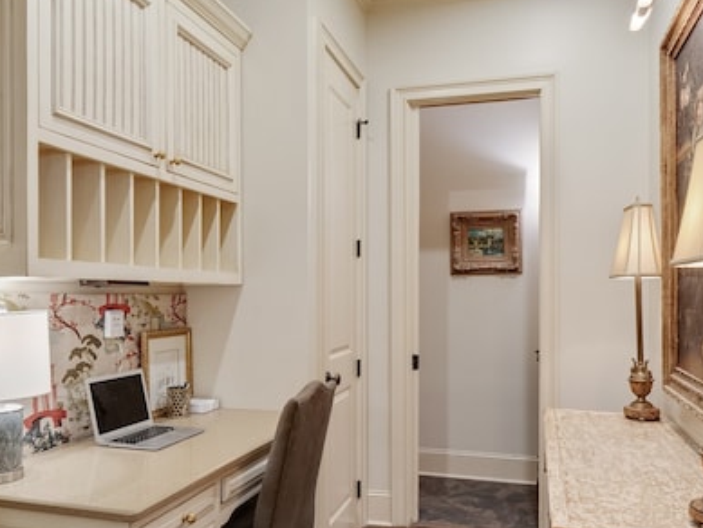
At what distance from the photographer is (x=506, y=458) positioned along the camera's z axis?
401 centimetres

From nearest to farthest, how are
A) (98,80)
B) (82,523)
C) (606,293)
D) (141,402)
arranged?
(82,523), (98,80), (141,402), (606,293)

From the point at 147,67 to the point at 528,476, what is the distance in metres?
3.38

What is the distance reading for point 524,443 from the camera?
3.99 m

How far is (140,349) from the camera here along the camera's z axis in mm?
2345

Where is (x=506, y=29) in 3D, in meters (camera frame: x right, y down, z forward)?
(0.81, -1.21, 3.17)

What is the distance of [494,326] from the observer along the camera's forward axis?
4112mm

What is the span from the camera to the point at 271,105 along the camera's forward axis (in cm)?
259

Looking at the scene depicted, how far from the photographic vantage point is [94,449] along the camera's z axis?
1.93 metres

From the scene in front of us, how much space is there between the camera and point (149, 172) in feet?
6.56

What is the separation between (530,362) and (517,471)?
73 centimetres

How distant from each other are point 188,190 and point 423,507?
2372mm

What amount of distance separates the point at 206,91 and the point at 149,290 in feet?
2.66

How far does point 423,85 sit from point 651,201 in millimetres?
1298

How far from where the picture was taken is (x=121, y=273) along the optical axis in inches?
74.1

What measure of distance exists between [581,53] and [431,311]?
194 centimetres

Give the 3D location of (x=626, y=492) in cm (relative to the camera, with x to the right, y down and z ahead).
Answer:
(71, 59, 153)

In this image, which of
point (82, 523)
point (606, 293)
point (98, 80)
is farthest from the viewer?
point (606, 293)

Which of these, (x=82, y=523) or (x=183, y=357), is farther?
(x=183, y=357)

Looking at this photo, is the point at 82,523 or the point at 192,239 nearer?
the point at 82,523

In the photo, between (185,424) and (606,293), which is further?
(606,293)

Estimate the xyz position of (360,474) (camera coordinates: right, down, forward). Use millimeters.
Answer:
(49, 1130, 3193)

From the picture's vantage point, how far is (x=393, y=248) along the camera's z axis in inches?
128
